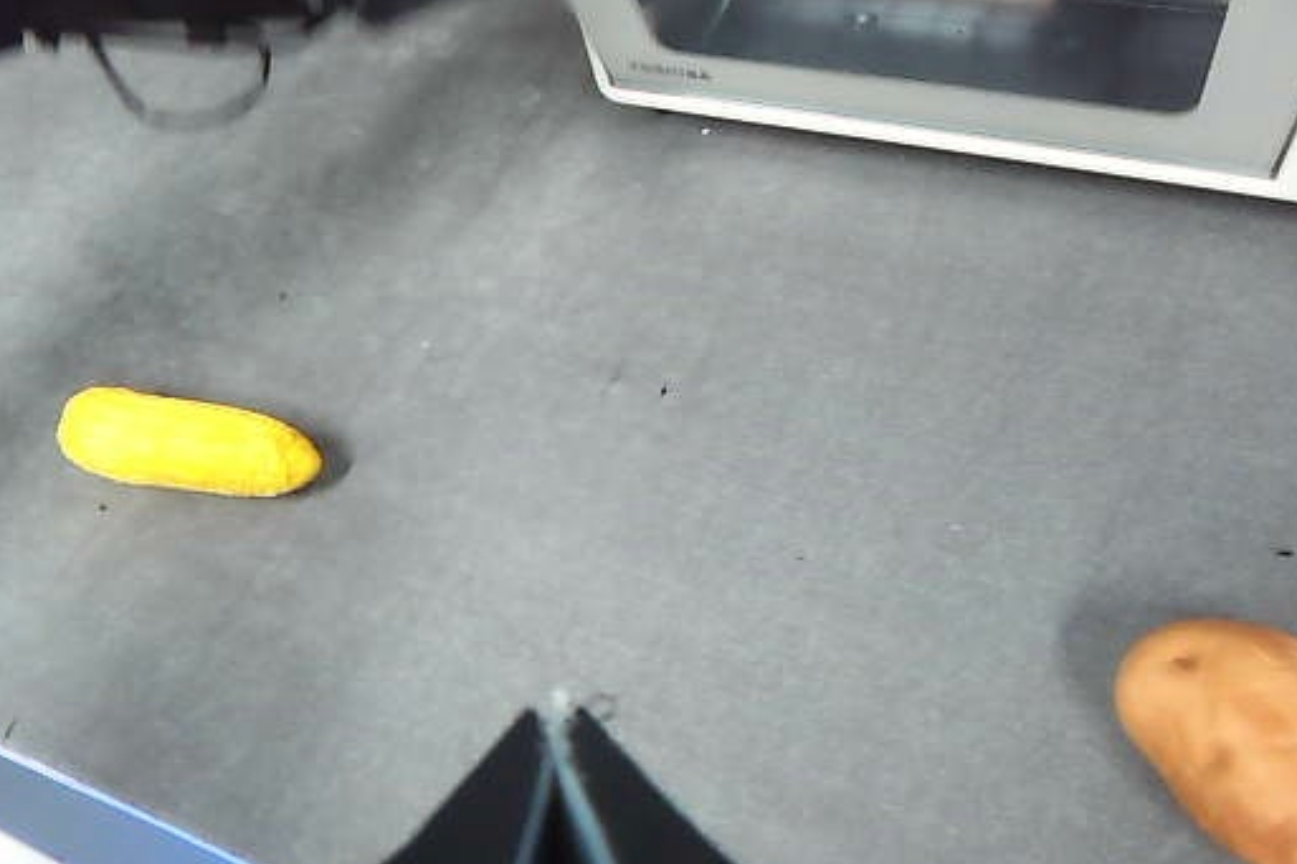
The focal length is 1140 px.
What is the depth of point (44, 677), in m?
0.53
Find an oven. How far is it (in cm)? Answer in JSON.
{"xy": [971, 24], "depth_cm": 44.9}
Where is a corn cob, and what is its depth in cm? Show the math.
Position in the image: (191, 442)
Opposite edges: (56, 425), (324, 468)
Size in the image = √((324 − 56)² + (468 − 425)²) = 271 px
True size ≈ 13.3 cm
Depth = focal length × true size / size in the image = 1140 × 13.3 / 271 = 55.9 cm
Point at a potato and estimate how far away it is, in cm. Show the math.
Position in the image: (1252, 748)
Opposite edges: (1231, 622), (1231, 852)
Size in the image = 852 − 622 = 230 px
True size ≈ 7.2 cm
Depth = focal length × true size / size in the image = 1140 × 7.2 / 230 = 35.7 cm
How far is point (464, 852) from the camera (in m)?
0.09
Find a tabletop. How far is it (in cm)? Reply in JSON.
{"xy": [746, 421], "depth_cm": 49.7}
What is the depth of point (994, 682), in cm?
42.5
